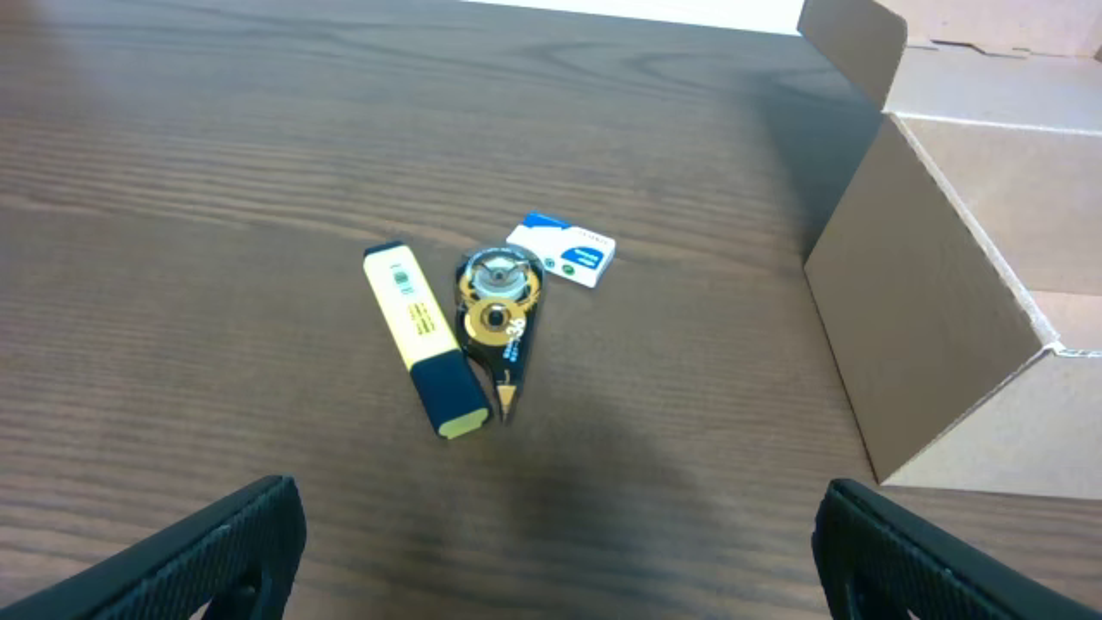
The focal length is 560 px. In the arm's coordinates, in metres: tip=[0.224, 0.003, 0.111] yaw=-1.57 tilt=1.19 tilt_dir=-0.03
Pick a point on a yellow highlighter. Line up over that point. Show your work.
Yellow highlighter: pixel (457, 407)
Going straight down, the gripper lands: below the image
Gap right in the image ≈ -0.031 m
Gap up in the image ≈ 0.087 m
Image right, in the arm's axes = (cos(yaw), sin(yaw)) = (cos(-1.57), sin(-1.57)) = (0.001, -1.000)
Image up, in the arm's axes = (-sin(yaw), cos(yaw)) = (1.000, 0.001)
Move = gap right × image right + gap up × image up = -0.031 × (0.001, -1.000) + 0.087 × (1.000, 0.001) = (0.087, 0.031) m
Target = tip + move = (0.224, 0.003) + (0.087, 0.031) = (0.311, 0.034) m
Length of the move = √(0.087² + 0.031²) = 0.092 m
Already lined up (within 0.02 m)? 0.092 ≥ 0.02, so no
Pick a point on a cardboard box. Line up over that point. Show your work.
Cardboard box: pixel (954, 264)
Going straight down, the gripper lands: below the image
Gap right in the image ≈ 0.147 m
Gap up in the image ≈ 0.109 m
Image right, in the arm's axes = (cos(yaw), sin(yaw)) = (cos(-1.57), sin(-1.57)) = (0.001, -1.000)
Image up, in the arm's axes = (-sin(yaw), cos(yaw)) = (1.000, 0.001)
Move = gap right × image right + gap up × image up = 0.147 × (0.001, -1.000) + 0.109 × (1.000, 0.001) = (0.109, -0.147) m
Target = tip + move = (0.224, 0.003) + (0.109, -0.147) = (0.333, -0.144) m
Length of the move = √(0.109² + (-0.147)²) = 0.183 m
Already lined up (within 0.02 m)? 0.183 ≥ 0.02, so no
